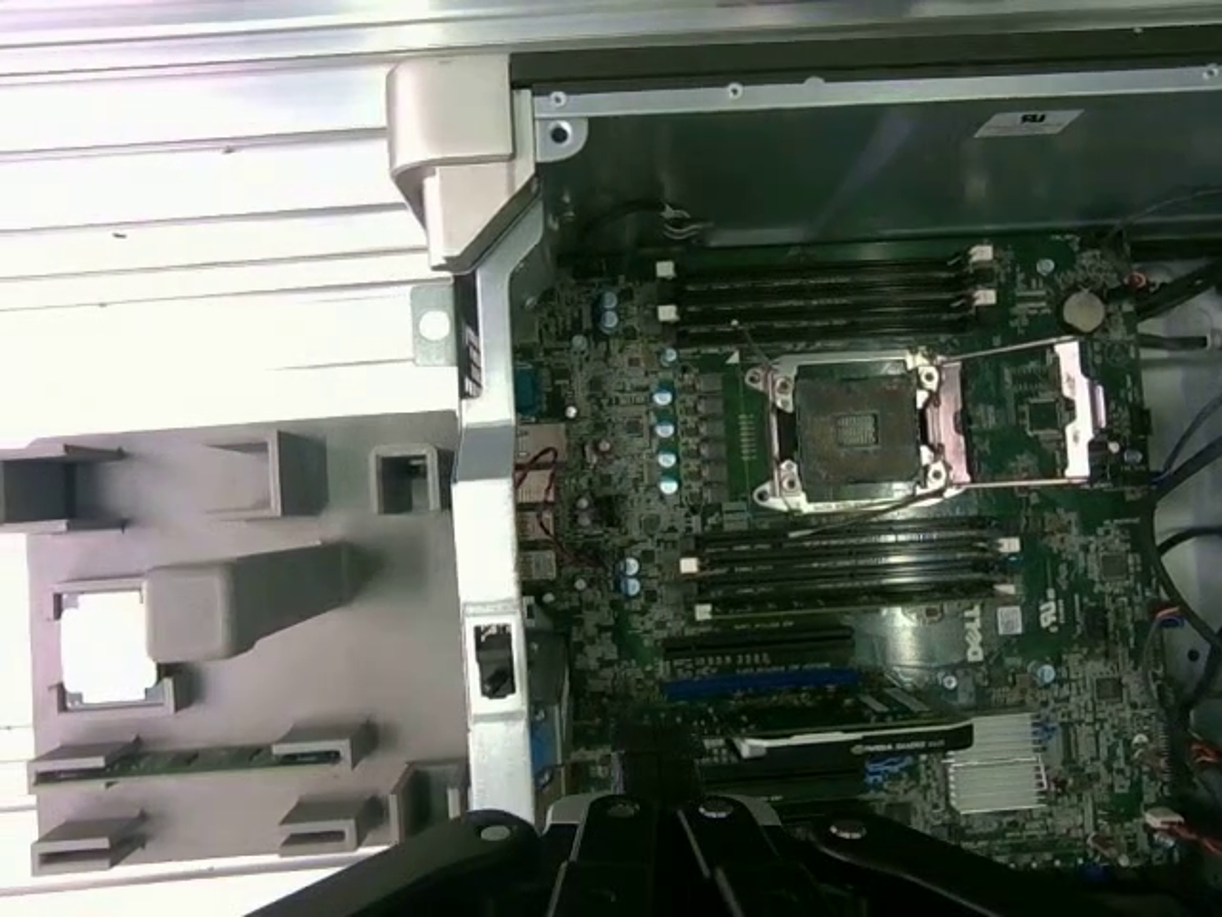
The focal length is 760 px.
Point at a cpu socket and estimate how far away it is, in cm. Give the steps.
Location: (863, 430)
Edges: (768, 436), (957, 424)
Span in the image = √((957 − 768)² + (436 − 424)²) = 189 px
Real span ≈ 8.9 cm
Distance from the camera = focal length × real span ÷ span in the image = 760 × 8.9 ÷ 189 = 35.8 cm
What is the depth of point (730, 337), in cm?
36.0
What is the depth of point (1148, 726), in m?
0.36
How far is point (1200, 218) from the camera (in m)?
0.36
